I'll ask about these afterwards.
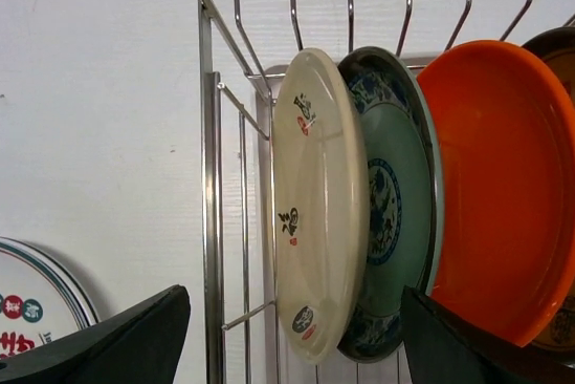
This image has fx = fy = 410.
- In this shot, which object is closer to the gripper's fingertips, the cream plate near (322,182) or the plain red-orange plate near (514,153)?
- The cream plate
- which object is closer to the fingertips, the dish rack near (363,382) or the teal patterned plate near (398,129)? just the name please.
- The teal patterned plate
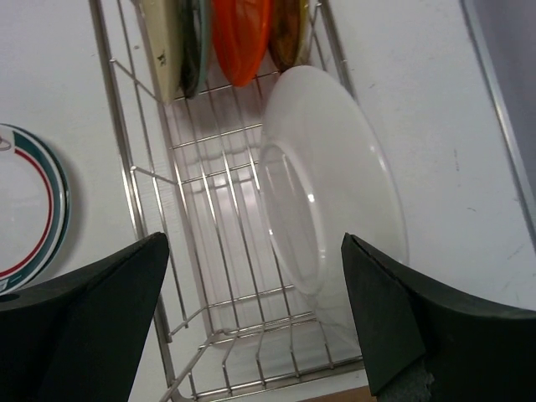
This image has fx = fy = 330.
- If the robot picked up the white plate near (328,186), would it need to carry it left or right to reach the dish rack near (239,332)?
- Left
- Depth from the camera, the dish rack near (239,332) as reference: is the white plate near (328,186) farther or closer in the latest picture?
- Closer
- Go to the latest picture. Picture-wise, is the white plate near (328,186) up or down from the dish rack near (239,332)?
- Up
